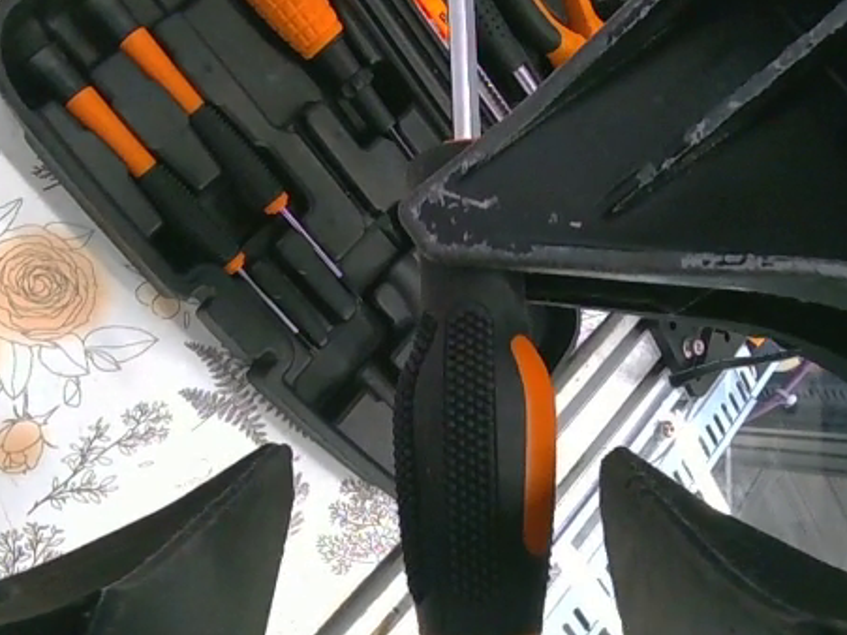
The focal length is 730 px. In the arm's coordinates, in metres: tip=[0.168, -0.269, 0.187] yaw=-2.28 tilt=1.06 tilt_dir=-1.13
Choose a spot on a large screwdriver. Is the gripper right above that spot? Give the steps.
Large screwdriver: pixel (476, 412)
Spot straight below the gripper: (441, 457)
Gap right in the image ≈ -0.010 m (measured parallel to the ground, though from here the point appears right of the landing spot)
Gap up in the image ≈ 0.010 m
Image right, in the arm's axes = (cos(yaw), sin(yaw)) = (cos(-2.28), sin(-2.28)) = (-0.651, -0.759)
Image up, in the arm's axes = (-sin(yaw), cos(yaw)) = (0.759, -0.651)
Move = gap right · image right + gap up · image up = -0.010 · (-0.651, -0.759) + 0.010 · (0.759, -0.651) = (0.014, 0.001) m
Target = tip + move = (0.168, -0.269) + (0.014, 0.001) = (0.182, -0.268) m
Distance to move = √(0.014² + 0.001²) = 0.014 m
Lined up (within 0.02 m)? 0.014 < 0.02, so yes
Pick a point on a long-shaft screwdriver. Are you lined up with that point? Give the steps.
Long-shaft screwdriver: pixel (175, 201)
Spot straight below the gripper: (441, 457)
Gap right in the image ≈ -0.014 m
Gap up in the image ≈ 0.083 m
Image right, in the arm's axes = (cos(yaw), sin(yaw)) = (cos(-2.28), sin(-2.28)) = (-0.651, -0.759)
Image up, in the arm's axes = (-sin(yaw), cos(yaw)) = (0.759, -0.651)
Move = gap right · image right + gap up · image up = -0.014 · (-0.651, -0.759) + 0.083 · (0.759, -0.651) = (0.072, -0.043) m
Target = tip + move = (0.168, -0.269) + (0.072, -0.043) = (0.240, -0.312) m
Distance to move = √(0.072² + (-0.043)²) = 0.084 m
Lined up (within 0.02 m)? 0.084 ≥ 0.02, so no
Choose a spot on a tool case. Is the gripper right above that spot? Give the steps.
Tool case: pixel (340, 173)
Spot straight below the gripper: (441, 457)
Gap right in the image ≈ 0.053 m (measured parallel to the ground, though from here the point appears left of the landing spot)
Gap up in the image ≈ 0.106 m
Image right, in the arm's axes = (cos(yaw), sin(yaw)) = (cos(-2.28), sin(-2.28)) = (-0.651, -0.759)
Image up, in the arm's axes = (-sin(yaw), cos(yaw)) = (0.759, -0.651)
Move = gap right · image right + gap up · image up = 0.053 · (-0.651, -0.759) + 0.106 · (0.759, -0.651) = (0.046, -0.109) m
Target = tip + move = (0.168, -0.269) + (0.046, -0.109) = (0.214, -0.378) m
Distance to move = √(0.046² + (-0.109)²) = 0.118 m
Lined up (within 0.02 m)? 0.118 ≥ 0.02, so no
